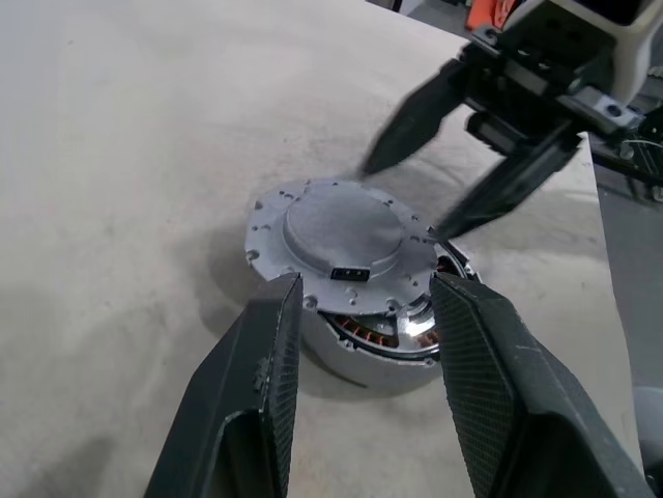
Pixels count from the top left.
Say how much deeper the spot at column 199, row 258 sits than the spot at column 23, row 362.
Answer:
0.054 meters
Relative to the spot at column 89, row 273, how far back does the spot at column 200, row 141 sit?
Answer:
0.090 meters
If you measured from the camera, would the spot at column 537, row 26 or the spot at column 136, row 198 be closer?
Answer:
the spot at column 537, row 26
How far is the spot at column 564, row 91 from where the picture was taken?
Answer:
0.155 meters
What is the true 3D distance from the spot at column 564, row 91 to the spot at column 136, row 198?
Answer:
0.222 meters
